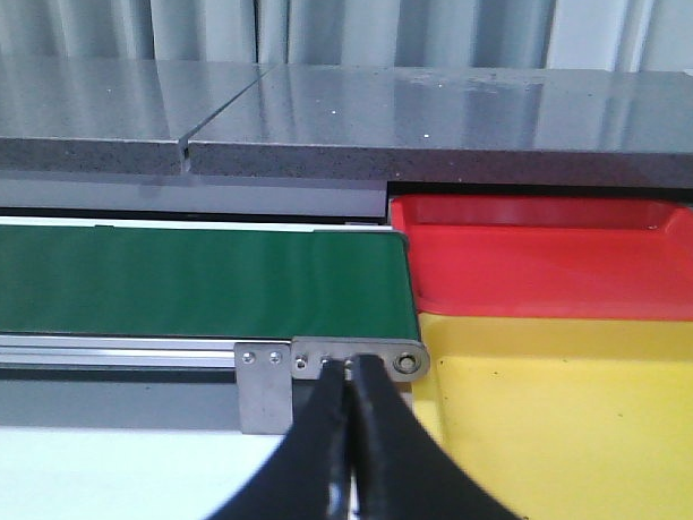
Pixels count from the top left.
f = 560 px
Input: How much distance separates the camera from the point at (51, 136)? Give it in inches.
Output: 23.9
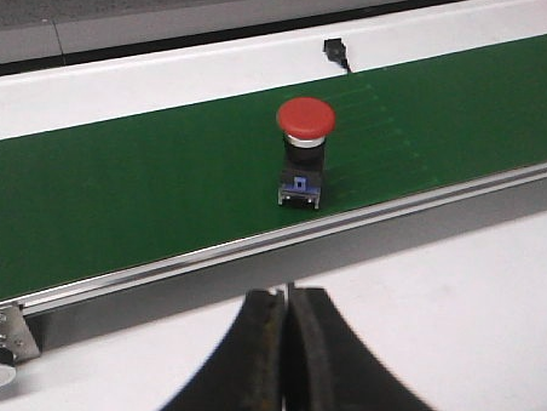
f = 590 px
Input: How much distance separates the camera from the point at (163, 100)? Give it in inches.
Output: 23.9
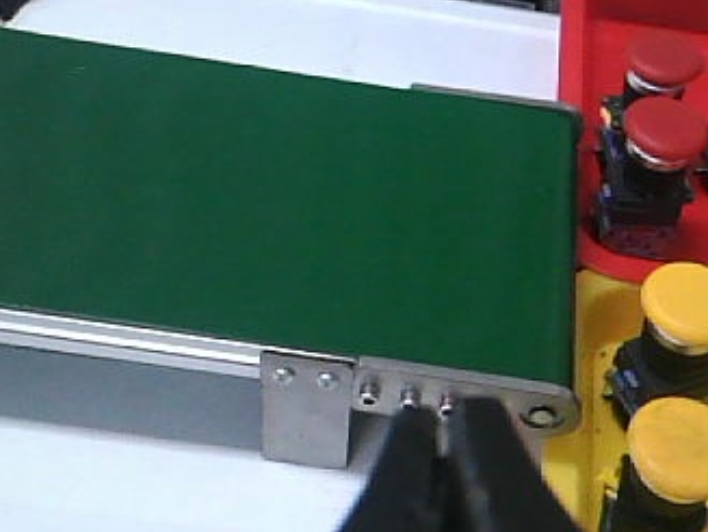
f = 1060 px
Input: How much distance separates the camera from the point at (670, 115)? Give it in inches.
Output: 17.8
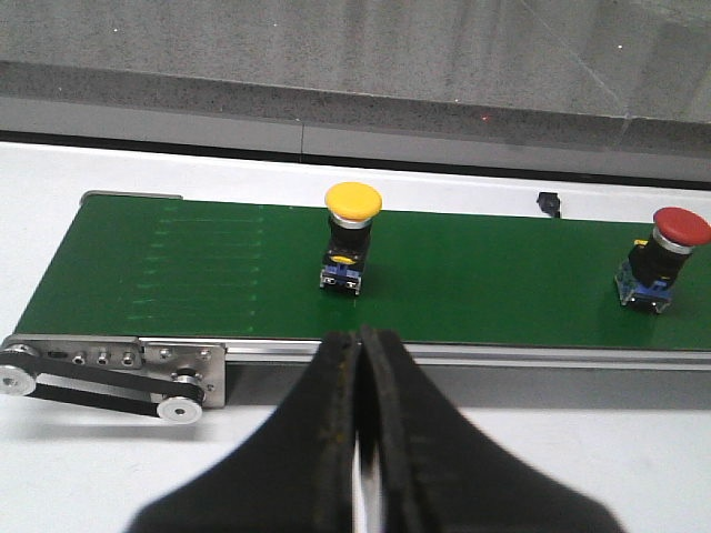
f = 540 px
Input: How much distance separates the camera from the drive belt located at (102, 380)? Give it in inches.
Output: 12.9
